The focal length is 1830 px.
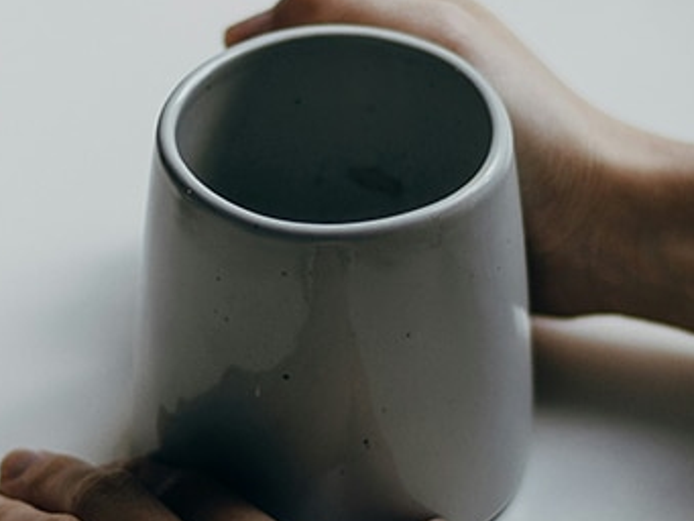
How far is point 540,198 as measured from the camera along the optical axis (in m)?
0.58

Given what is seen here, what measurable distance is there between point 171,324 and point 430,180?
0.09m

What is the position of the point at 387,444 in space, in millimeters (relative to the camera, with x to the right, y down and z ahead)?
(10, 46, 461)

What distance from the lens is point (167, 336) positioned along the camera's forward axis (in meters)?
0.46

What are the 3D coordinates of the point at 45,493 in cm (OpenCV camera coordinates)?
(-8, 6, 49)

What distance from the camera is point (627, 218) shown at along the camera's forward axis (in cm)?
58

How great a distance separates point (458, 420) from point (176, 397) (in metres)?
0.07

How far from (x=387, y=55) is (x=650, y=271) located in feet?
0.41

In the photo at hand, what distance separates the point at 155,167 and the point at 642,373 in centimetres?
19

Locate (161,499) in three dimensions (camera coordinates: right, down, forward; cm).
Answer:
(-5, 6, 48)

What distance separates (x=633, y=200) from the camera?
1.92 feet

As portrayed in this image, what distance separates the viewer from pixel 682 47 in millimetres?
718

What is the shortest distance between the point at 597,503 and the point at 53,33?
292 mm

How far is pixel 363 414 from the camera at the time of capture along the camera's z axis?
45 centimetres

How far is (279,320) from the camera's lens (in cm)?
43

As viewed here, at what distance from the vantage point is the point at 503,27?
0.64 metres

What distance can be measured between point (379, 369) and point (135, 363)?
0.09 m

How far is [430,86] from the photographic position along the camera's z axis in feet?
1.64
